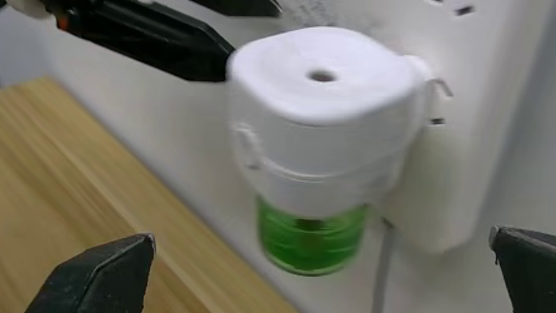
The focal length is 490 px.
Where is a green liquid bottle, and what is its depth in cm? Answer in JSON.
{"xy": [314, 233], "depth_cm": 18.3}
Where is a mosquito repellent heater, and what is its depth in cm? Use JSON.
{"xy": [325, 105], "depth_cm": 14.7}
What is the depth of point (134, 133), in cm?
50.7
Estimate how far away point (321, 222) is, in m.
0.177
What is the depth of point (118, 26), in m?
0.209
